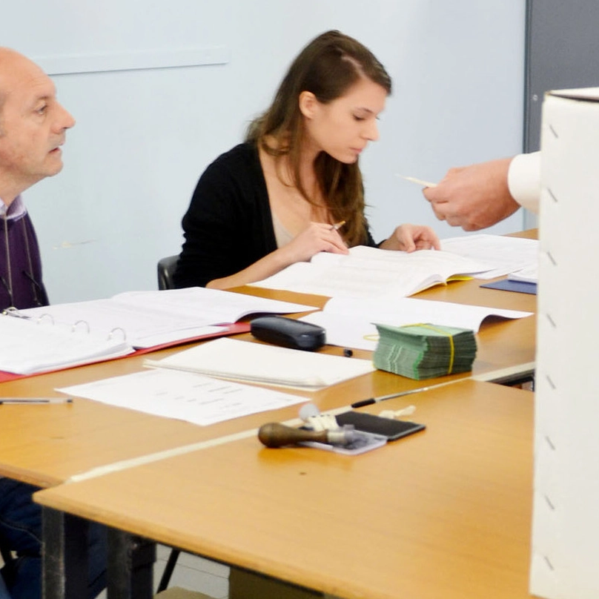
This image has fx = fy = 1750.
(1) Which is closer to where the photo was taken from, the stack of green ballot papers seen at (425, 350) or the open register book seen at (374, 273)?
Solution: Going with the stack of green ballot papers.
(2) If you stretched a string from the stack of green ballot papers seen at (425, 350) straight to the woman with long brown hair seen at (294, 176), how long would it be?
Solution: About 3.4 feet, straight-line.
(3) How much distance separates the camera from pixel (22, 289)?
Solution: That's 9.1 feet.
(4) Is it more than 7.6 feet from the camera to the woman with long brown hair seen at (294, 176)? (yes/no)
Solution: yes
(5) Camera-to-pixel (213, 482) range?
Solution: The camera is 6.3 feet from pixel (213, 482).
(6) If I'm looking through this camera, how far away is pixel (317, 156)?
Solution: 10.7 feet or so.
(7) Need depth of pixel (213, 35) from the camera.
Solution: Its depth is about 13.6 feet.
